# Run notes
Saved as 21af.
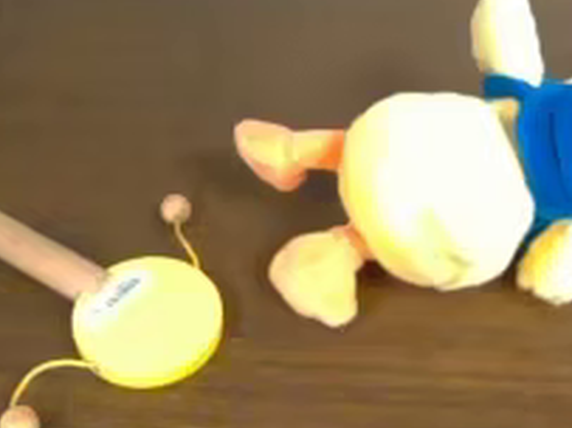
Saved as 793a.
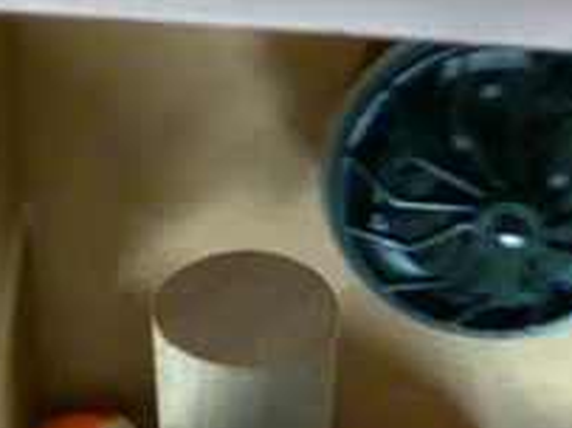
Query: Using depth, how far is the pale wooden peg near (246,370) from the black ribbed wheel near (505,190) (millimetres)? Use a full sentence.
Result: The real-world distance between the pale wooden peg near (246,370) and the black ribbed wheel near (505,190) is approximately 70 millimetres.
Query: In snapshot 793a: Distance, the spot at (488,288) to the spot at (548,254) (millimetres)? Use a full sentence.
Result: The 3D distance between the spot at (488,288) and the spot at (548,254) comes to 11 millimetres.
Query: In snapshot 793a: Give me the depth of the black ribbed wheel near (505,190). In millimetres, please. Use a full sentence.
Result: The black ribbed wheel near (505,190) is at a depth of 139 millimetres.
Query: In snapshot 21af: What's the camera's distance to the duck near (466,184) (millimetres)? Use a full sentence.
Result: Measured from the camera, the duck near (466,184) is 284 millimetres away.
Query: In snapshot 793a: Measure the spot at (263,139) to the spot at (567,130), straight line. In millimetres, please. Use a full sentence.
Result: The distance of the spot at (263,139) from the spot at (567,130) is about 54 millimetres.
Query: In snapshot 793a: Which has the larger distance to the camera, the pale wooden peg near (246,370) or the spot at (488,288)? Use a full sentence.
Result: Depth comparison of the pale wooden peg near (246,370) and the spot at (488,288): the farther is the spot at (488,288).
